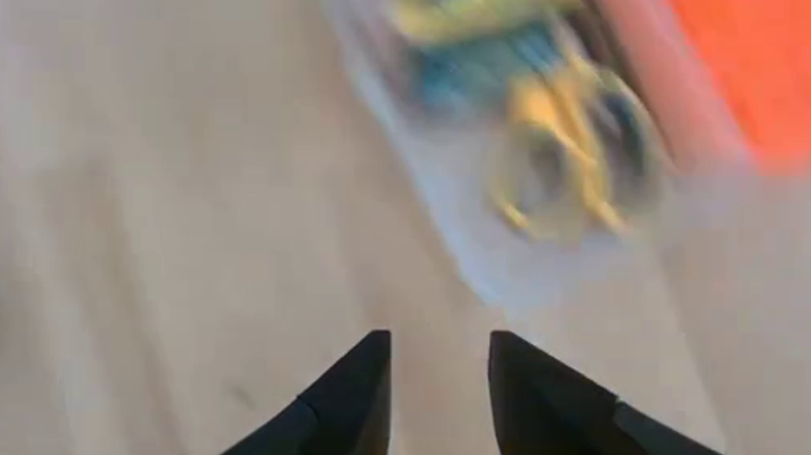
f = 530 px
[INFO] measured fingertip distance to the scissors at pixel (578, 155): 170mm.
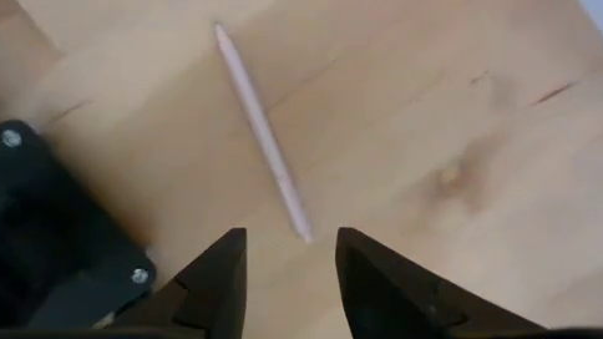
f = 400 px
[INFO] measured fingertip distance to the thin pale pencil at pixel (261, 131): 143mm.
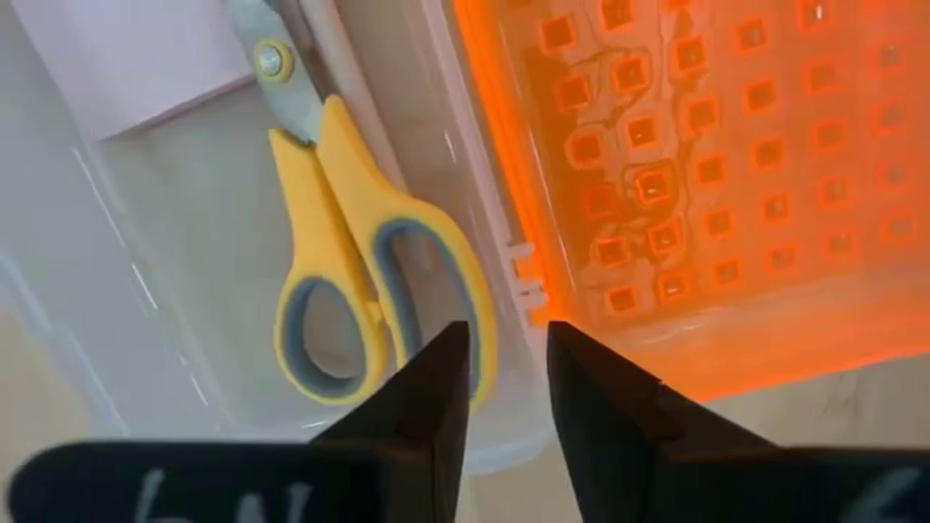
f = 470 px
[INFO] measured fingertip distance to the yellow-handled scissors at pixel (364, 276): 55mm.
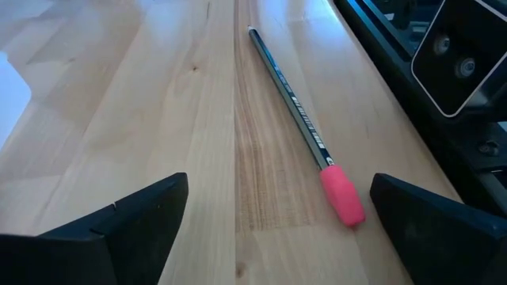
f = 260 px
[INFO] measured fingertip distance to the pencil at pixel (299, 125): 43mm.
